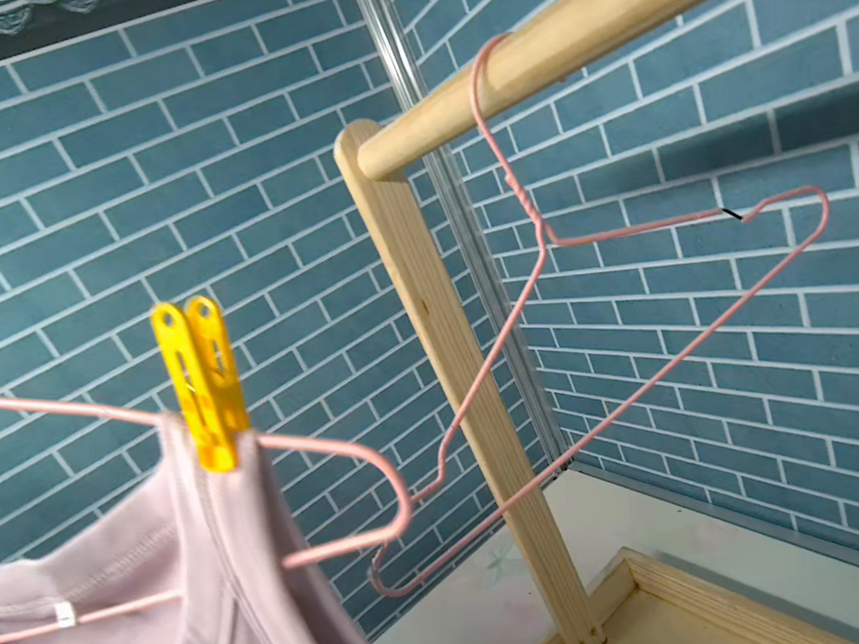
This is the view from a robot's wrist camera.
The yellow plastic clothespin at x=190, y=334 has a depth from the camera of 18.2 centimetres.
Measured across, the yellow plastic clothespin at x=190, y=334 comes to 2.1 centimetres.
